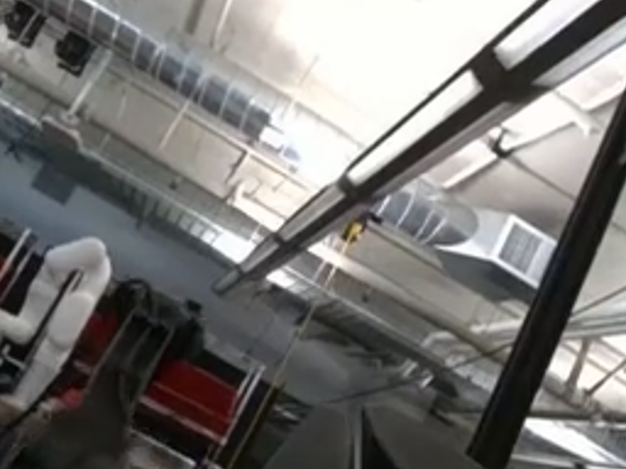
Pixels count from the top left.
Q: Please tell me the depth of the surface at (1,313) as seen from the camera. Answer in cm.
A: 260.3cm
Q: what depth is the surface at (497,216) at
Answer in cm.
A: 346.5cm
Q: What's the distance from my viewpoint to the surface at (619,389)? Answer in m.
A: 4.145m
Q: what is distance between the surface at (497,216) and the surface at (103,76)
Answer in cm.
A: 222.3cm
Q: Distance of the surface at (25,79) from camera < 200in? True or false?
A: true
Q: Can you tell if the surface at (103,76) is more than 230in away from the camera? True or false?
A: false
